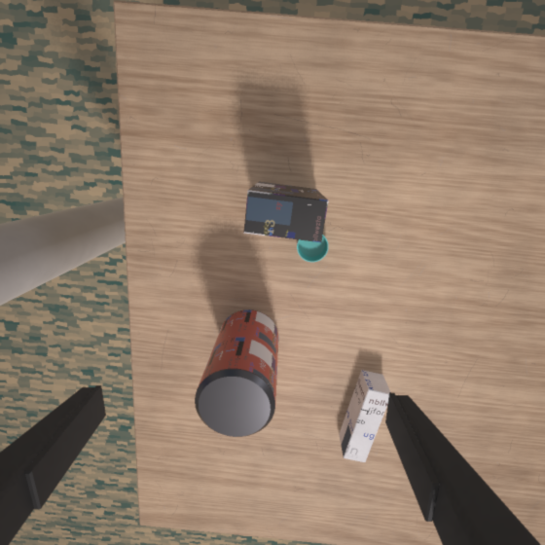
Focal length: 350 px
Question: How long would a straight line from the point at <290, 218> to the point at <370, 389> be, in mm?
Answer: 223

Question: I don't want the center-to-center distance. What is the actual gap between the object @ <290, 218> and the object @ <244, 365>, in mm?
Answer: 106

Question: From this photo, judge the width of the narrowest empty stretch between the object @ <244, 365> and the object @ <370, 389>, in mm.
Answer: 103

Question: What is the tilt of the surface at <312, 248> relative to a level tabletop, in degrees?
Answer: 0

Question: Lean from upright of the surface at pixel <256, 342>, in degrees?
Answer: 0

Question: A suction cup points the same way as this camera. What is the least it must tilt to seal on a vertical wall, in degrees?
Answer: 72

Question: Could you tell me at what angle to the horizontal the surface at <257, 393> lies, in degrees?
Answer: 1

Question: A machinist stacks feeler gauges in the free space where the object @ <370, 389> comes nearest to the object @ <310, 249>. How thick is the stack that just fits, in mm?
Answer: 146

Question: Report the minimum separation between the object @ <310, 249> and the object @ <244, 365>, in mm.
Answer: 77

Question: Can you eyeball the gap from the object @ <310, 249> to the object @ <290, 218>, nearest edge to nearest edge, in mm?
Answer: 9

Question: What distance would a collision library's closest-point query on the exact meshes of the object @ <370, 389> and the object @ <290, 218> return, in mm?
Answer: 185

